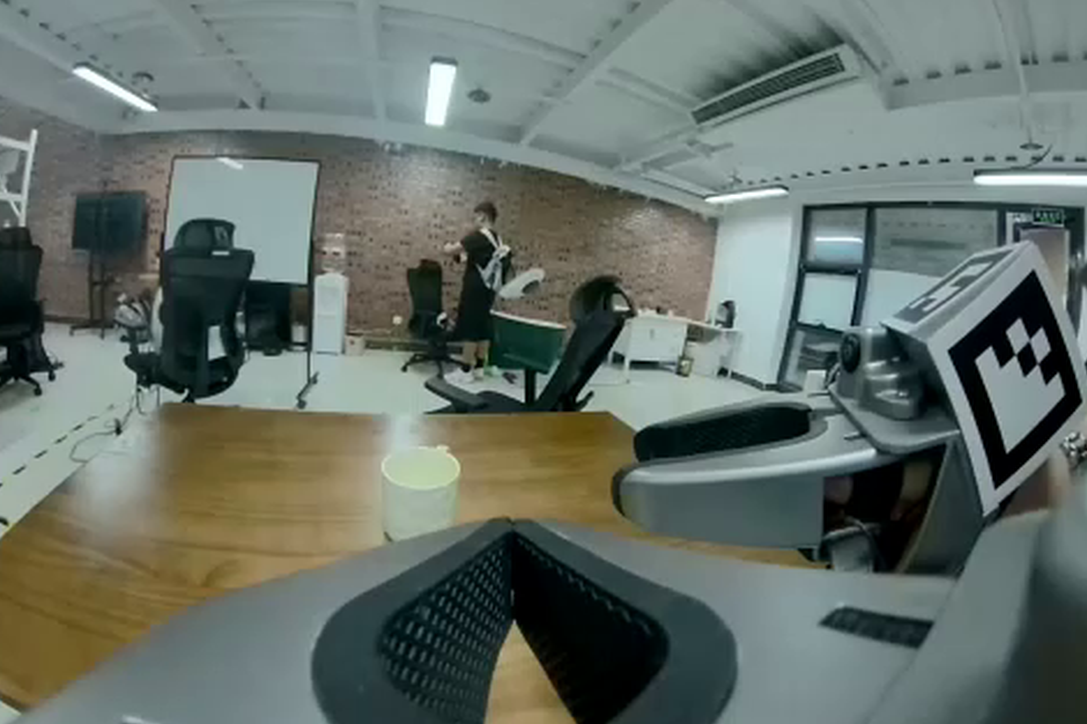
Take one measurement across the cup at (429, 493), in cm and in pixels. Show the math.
Physical span ≈ 8.2 cm
Edge pixels: (382, 493), (459, 493)
Span in the image = 459 − 382 = 77 px
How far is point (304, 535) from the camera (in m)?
0.334
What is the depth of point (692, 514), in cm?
9.7
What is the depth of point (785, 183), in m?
4.178
